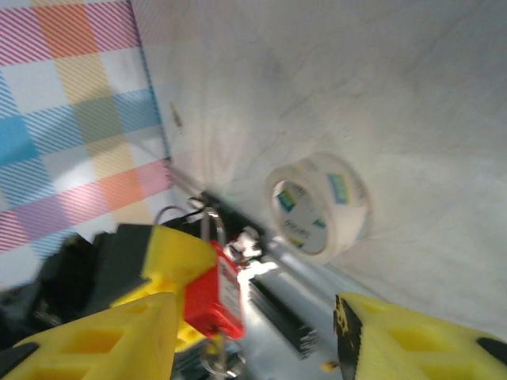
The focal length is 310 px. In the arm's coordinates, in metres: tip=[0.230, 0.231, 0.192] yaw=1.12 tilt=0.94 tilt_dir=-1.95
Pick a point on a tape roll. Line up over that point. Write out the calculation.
Tape roll: pixel (319, 199)
Spot straight below the gripper: (497, 157)
Offset right in the picture: about -0.098 m
Offset up in the picture: about -0.061 m
Picture right, in the arm's axes = (cos(yaw), sin(yaw)) = (cos(1.12), sin(1.12)) = (0.436, 0.900)
Picture up, in the arm's axes = (-sin(yaw), cos(yaw)) = (-0.900, 0.436)
Move = offset right * picture right + offset up * picture up = -0.098 * (0.436, 0.900) + (-0.061) * (-0.900, 0.436) = (0.012, -0.115) m
New position = tip + move = (0.230, 0.231) + (0.012, -0.115) = (0.242, 0.116) m
Length of the move = sqrt(0.012^2 + (-0.115)^2) = 0.116 m
Lined up to begin with (within 0.02 m)? 0.116 >= 0.02, so no
